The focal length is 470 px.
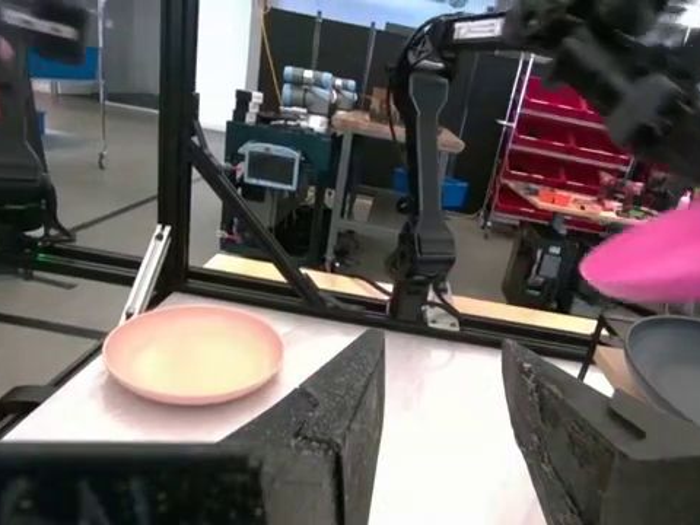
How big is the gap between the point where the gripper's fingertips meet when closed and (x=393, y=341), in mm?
580

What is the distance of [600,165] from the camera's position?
3.617m

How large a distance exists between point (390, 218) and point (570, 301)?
1265 mm

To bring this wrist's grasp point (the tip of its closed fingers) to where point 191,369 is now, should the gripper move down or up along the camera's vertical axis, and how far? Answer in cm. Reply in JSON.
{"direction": "down", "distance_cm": 10.3}

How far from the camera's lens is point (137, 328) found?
1.878 ft

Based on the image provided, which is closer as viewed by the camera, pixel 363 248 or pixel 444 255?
pixel 444 255

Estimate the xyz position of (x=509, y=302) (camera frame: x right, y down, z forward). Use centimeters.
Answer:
(102.4, 25.6, 294.2)

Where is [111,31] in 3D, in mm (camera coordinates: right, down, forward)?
(-2110, -2059, 4378)

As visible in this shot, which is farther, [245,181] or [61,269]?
[245,181]

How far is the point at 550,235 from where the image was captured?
9.332ft

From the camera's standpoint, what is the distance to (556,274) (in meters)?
2.765

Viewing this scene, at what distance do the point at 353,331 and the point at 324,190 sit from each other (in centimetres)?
221.0

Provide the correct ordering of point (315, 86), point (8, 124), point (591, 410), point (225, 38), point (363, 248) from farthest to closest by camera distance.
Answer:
point (225, 38)
point (363, 248)
point (315, 86)
point (8, 124)
point (591, 410)

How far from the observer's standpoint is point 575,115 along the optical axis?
11.855ft

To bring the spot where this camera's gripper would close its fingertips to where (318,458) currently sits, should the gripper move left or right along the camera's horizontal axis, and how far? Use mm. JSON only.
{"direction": "left", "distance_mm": 24}

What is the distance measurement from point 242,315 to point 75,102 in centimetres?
498.5

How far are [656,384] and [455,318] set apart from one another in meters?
0.371

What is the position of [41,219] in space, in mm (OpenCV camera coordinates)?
(-449, -63, 728)

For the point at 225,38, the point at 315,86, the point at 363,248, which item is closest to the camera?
the point at 315,86

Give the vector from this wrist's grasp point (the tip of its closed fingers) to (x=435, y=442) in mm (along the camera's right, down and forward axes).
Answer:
(72, 173, 388)

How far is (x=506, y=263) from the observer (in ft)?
11.506

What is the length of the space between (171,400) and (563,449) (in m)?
0.465

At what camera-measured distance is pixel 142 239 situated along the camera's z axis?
114.69 inches

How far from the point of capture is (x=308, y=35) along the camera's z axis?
13.209ft

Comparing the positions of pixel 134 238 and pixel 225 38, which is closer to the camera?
pixel 134 238

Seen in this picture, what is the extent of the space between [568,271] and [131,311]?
267.6 centimetres

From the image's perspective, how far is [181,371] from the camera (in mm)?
547
